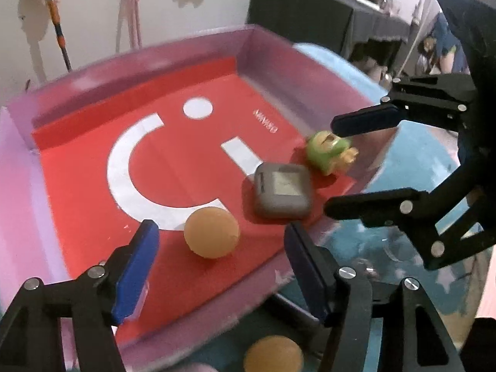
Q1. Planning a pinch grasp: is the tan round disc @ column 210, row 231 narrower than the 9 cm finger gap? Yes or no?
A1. Yes.

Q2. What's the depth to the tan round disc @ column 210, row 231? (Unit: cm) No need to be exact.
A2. About 15 cm.

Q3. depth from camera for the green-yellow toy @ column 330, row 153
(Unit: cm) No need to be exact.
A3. About 19 cm.

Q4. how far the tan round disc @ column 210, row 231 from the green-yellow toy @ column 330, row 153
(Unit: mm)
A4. About 123 mm.

